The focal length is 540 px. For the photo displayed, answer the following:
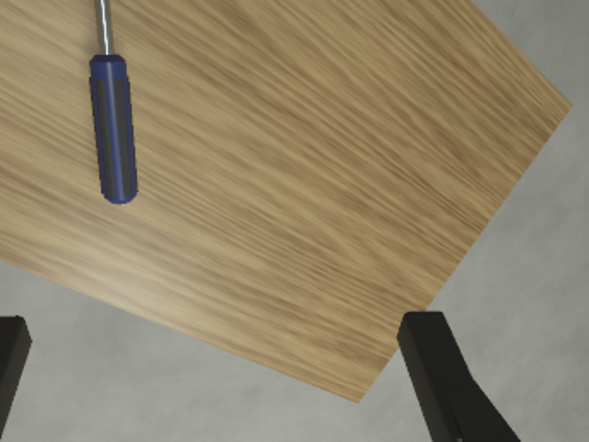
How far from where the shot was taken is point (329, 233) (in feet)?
1.150

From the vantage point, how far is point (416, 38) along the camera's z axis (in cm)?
33.2

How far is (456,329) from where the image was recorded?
1.413 ft

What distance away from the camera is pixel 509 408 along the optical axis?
0.493 m

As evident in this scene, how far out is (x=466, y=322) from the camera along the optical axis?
1.420ft

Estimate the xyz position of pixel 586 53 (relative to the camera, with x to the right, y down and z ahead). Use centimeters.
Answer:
(18.4, -10.5, 39.2)

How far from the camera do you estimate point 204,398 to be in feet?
1.156

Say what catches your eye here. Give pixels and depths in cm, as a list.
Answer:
- screwdriver (110, 98): 25.0 cm

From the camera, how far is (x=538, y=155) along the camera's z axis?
1.327 ft

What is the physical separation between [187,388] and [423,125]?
22.4 cm

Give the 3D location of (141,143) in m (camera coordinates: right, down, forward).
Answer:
(-0.082, -0.041, 0.281)

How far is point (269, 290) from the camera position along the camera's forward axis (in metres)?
0.345
